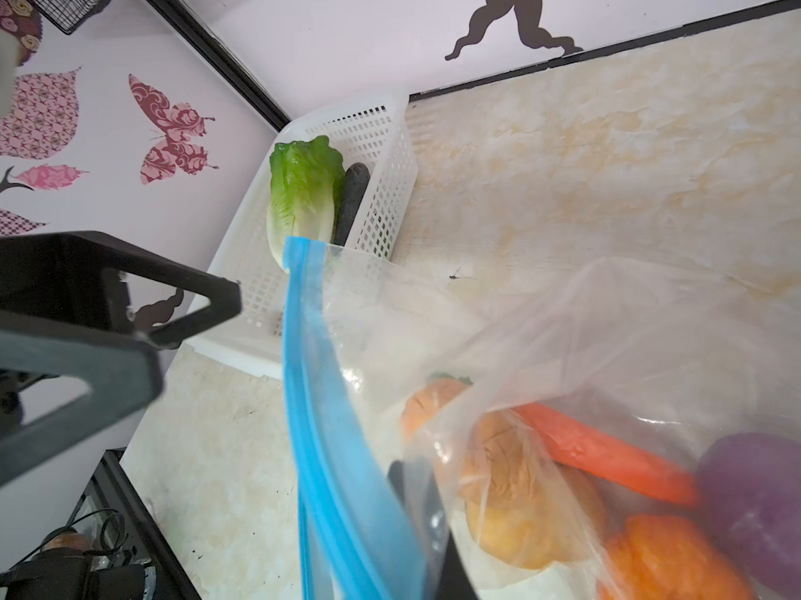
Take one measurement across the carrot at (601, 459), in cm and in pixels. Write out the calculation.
Real size ≈ 2.8 cm
Edges: (595, 475), (612, 436)
Size in pixels = √((612 − 595)² + (475 − 436)²) = 43 px
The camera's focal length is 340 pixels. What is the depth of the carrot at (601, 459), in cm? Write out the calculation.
Distance = focal length × real size / size in pixels = 340 × 2.8 / 43 = 22.1 cm
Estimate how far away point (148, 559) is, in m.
0.434
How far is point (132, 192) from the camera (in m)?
0.624
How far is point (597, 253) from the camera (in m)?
0.311
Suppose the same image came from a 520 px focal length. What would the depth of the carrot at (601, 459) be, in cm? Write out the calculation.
Distance = focal length × real size / size in pixels = 520 × 2.8 / 43 = 33.9 cm
